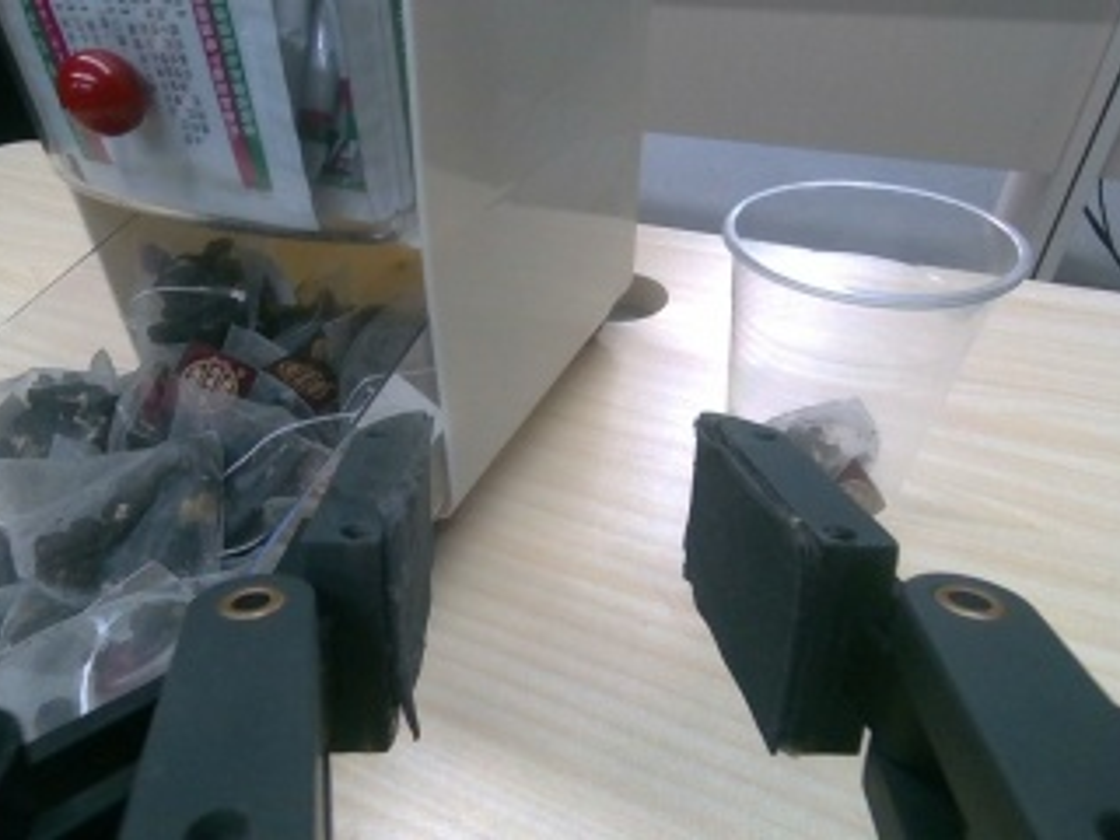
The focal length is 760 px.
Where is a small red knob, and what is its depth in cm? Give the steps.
Position in the image: (99, 82)
Opposite edges: (76, 118), (128, 66)
Size in the image = √((128 − 76)² + (118 − 66)²) = 74 px
Real size ≈ 1.5 cm
Distance = focal length × real size ÷ size in the image = 760 × 1.5 ÷ 74 = 15.4 cm
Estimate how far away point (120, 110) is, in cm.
16.0
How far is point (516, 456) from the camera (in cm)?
27.2
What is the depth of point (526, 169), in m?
0.206
